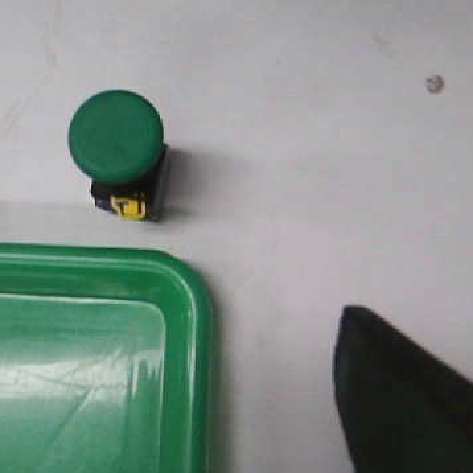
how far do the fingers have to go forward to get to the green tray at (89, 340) Roughly 16.7 centimetres.
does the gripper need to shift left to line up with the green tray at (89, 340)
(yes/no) yes
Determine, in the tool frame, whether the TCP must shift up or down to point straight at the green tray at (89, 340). Down.
